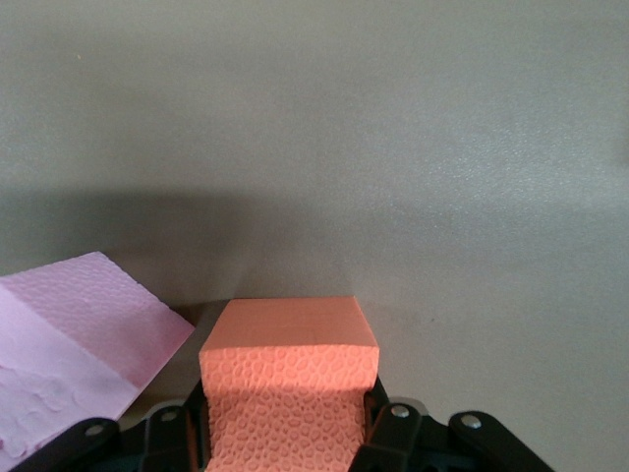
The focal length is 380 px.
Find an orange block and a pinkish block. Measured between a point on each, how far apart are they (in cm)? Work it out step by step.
Orange block: pixel (289, 364), depth ≈ 12.5 cm
Pinkish block: pixel (85, 336), depth ≈ 13.0 cm
Gap in the image plane ≈ 7.1 cm
Depth gap = 13.0 − 12.5 = 0.5 cm
Distance = √(gap in the image plane² + depth gap²) = √(7.1² + 0.5²) = 7.1 cm
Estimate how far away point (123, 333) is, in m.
0.145
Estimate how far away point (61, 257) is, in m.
0.183
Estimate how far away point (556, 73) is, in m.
0.172
